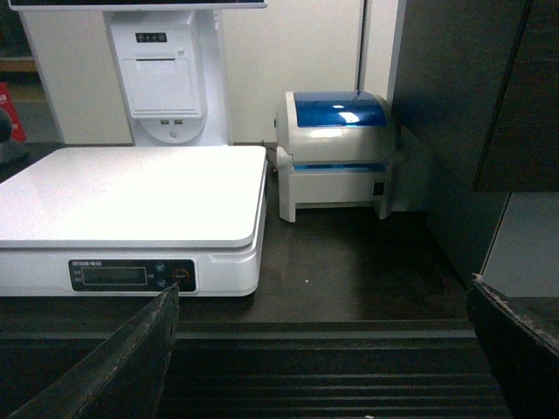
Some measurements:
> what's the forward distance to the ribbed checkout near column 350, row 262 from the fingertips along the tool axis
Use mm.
~291 mm
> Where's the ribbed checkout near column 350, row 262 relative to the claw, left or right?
Right
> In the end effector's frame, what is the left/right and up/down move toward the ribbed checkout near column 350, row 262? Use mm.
71 mm right, then 209 mm down
